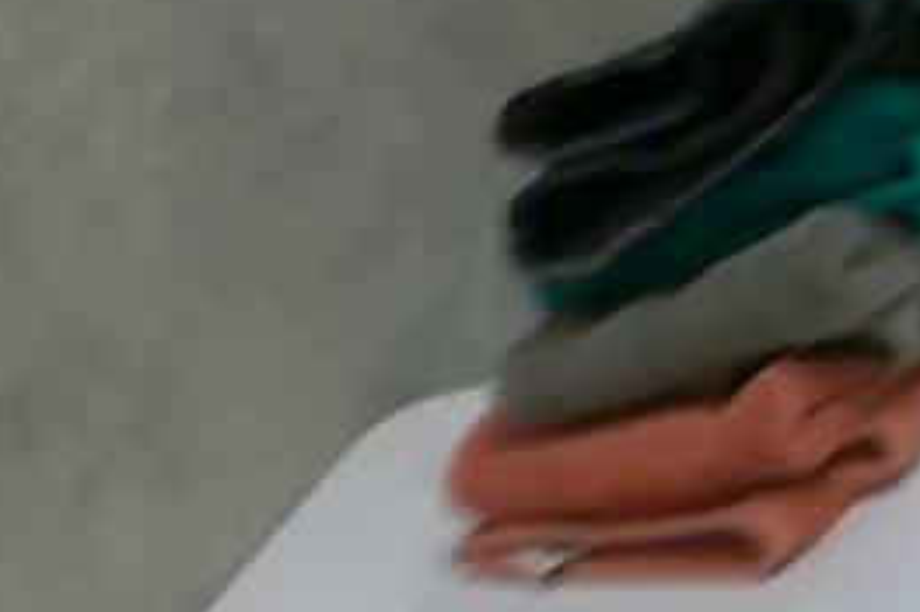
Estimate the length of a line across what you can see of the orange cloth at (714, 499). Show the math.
Physical size ≈ 7.0 cm
Endpoints: (698, 408), (730, 580)
Size in pixels = sqrt((730 - 698)^2 + (580 - 408)^2) = 175 px
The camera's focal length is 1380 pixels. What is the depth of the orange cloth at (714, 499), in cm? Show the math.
Distance = focal length * physical size / size in pixels = 1380 * 7.0 / 175 = 55.2 cm
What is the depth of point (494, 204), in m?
1.155
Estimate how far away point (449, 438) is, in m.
0.849
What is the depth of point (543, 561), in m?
0.622
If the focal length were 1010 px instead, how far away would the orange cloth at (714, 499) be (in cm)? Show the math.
Distance = focal length * physical size / size in pixels = 1010 * 7.0 / 175 = 40.4 cm
